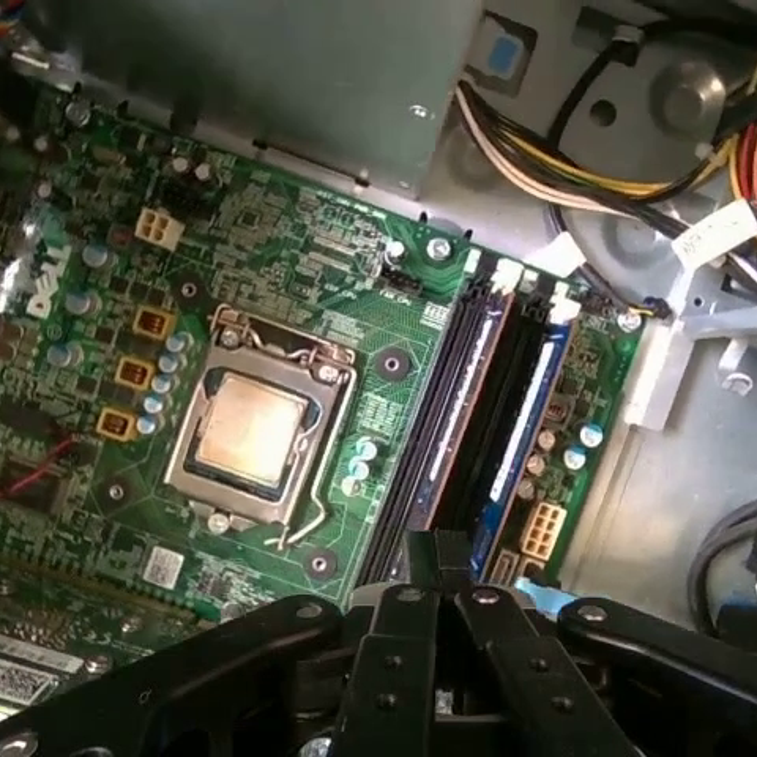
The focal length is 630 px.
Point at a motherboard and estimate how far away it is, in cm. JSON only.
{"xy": [218, 374], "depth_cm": 21.3}
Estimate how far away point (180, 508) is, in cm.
21.8
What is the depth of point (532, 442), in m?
0.194
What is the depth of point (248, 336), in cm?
21.2
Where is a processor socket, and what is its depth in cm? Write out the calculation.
Position in the image: (270, 398)
Edge pixels: (237, 520), (297, 331)
Size in pixels = sqrt((297 - 237)**2 + (520 - 331)**2) = 198 px
Actual size ~ 6.9 cm
Depth = focal length * actual size / size in pixels = 630 * 6.9 / 198 = 22.0 cm
